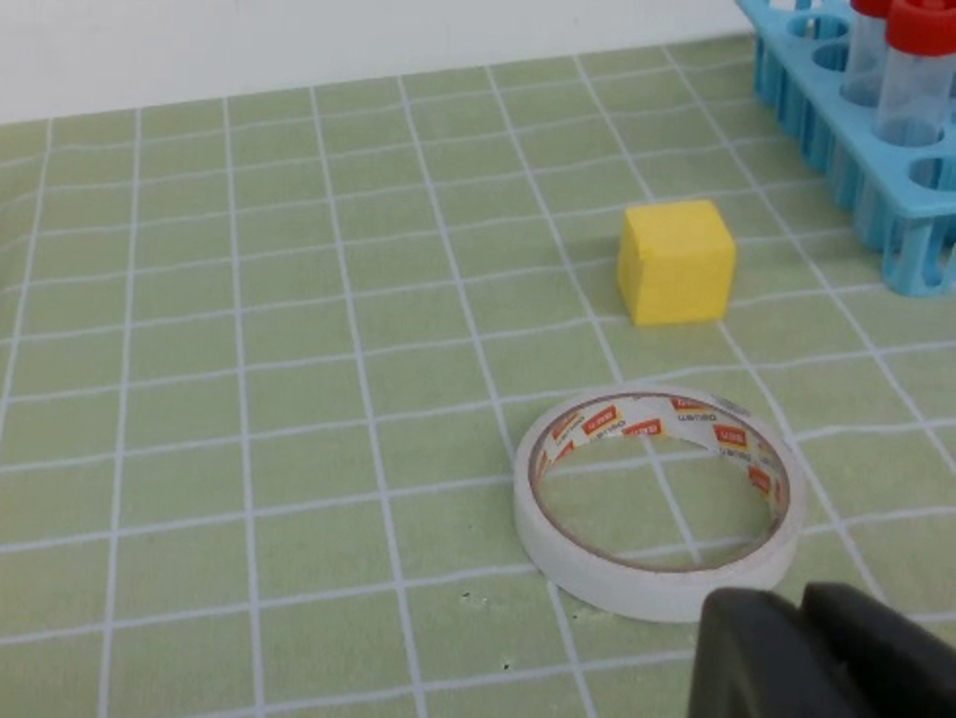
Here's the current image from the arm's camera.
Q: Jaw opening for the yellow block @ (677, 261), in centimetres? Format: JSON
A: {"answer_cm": 5.0}
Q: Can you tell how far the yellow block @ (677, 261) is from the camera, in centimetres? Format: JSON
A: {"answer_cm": 48.9}
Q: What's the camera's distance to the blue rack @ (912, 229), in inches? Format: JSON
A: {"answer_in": 19.2}
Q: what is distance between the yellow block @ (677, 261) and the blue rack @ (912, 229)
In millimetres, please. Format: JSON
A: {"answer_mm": 95}
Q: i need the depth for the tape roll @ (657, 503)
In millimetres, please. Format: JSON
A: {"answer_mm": 431}
